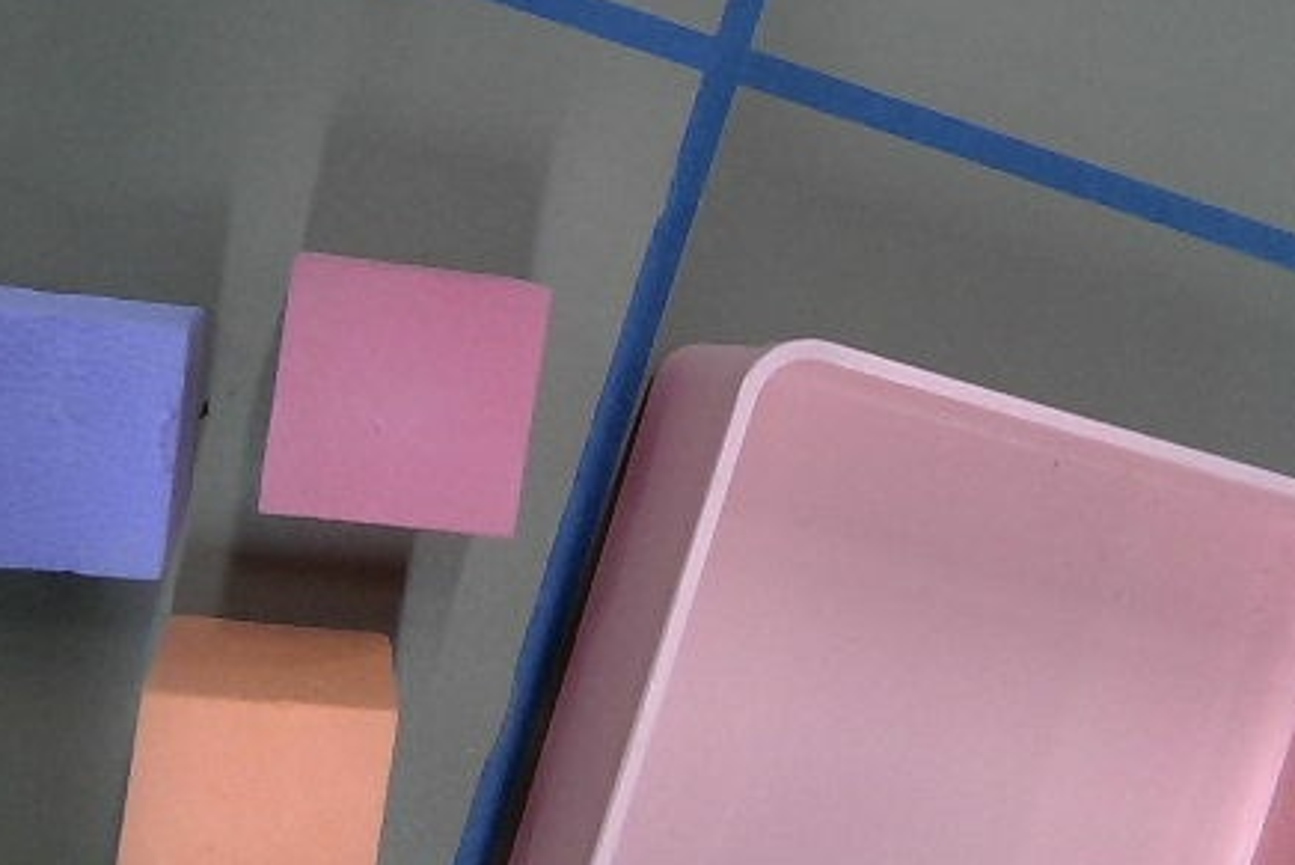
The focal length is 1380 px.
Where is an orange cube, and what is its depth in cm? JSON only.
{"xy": [265, 720], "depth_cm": 31.8}
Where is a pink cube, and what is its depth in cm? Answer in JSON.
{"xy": [405, 364], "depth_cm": 31.5}
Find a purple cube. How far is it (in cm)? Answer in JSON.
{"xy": [54, 405], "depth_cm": 30.4}
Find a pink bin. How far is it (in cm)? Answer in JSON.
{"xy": [999, 726], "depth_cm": 40.6}
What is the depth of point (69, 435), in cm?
30.5
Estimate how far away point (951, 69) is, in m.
0.389
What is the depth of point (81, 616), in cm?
36.7
